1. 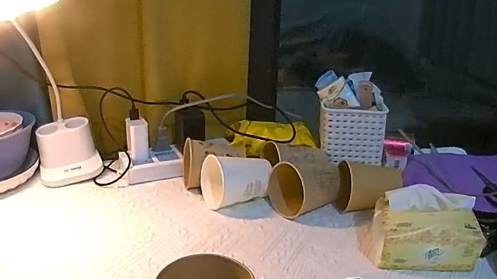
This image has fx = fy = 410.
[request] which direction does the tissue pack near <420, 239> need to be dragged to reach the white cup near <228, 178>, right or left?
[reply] Left.
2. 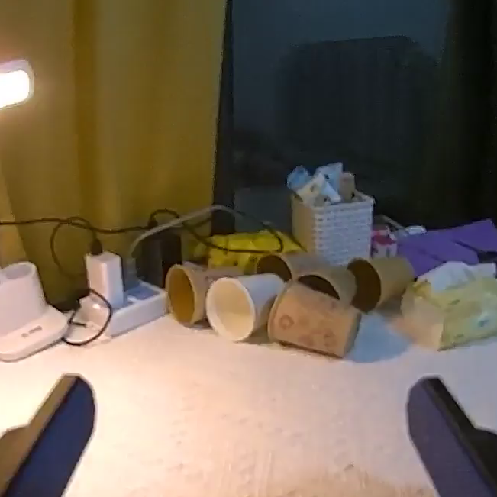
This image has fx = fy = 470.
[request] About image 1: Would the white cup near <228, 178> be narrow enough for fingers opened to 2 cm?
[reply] No.
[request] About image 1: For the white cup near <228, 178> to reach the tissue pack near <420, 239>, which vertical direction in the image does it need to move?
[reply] Down.
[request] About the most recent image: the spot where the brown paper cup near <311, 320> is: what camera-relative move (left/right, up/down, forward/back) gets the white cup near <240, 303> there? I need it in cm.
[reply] Right: 7.5 cm, down: 1.5 cm, back: 3.9 cm.
